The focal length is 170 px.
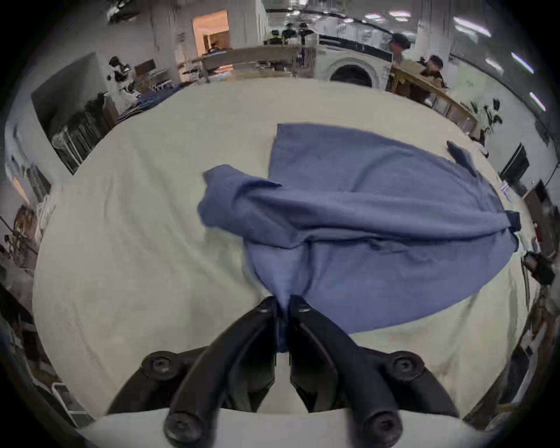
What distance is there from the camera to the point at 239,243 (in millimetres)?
151

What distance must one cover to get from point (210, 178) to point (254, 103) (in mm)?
275

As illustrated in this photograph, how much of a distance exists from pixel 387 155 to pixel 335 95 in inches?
12.55

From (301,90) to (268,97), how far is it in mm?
130

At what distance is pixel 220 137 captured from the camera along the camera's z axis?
235mm

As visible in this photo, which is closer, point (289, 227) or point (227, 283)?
point (227, 283)

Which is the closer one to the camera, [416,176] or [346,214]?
[346,214]

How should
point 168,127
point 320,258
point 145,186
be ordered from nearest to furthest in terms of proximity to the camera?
point 320,258, point 145,186, point 168,127

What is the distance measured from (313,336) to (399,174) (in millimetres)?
256

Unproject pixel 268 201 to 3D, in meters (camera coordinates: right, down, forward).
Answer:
(-0.012, -0.024, 0.169)

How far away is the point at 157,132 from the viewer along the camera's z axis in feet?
0.895

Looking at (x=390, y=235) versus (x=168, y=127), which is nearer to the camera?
(x=390, y=235)

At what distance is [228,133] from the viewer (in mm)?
241

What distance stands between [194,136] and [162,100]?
0.545m

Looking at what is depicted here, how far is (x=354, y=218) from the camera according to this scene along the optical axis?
16.0 centimetres

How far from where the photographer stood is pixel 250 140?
22.6 centimetres

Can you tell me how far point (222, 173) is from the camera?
0.586 ft

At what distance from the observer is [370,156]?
0.729 feet

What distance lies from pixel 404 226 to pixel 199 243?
0.722 ft

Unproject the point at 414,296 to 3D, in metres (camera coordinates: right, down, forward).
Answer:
(0.148, 0.079, 0.132)

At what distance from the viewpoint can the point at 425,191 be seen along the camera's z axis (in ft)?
0.639

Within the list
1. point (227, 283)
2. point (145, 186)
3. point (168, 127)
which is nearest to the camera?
point (227, 283)

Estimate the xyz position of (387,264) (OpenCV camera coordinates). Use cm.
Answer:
(11.5, 4.3, 15.2)
